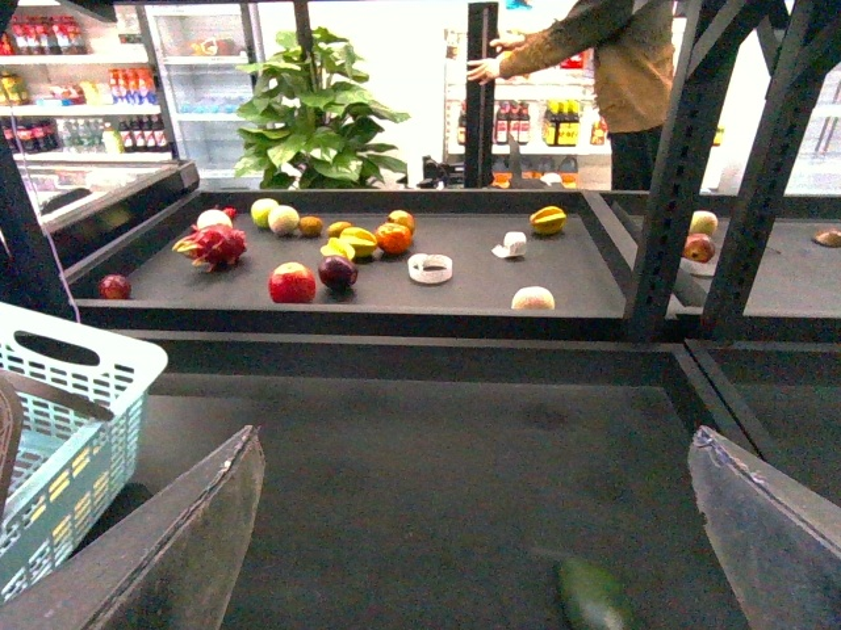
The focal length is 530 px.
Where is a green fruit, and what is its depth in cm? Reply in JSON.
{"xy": [594, 600], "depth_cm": 48.1}
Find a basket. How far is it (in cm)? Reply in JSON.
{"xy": [74, 462], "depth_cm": 49.3}
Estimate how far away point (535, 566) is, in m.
0.550
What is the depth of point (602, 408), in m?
0.761
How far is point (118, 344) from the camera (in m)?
0.598
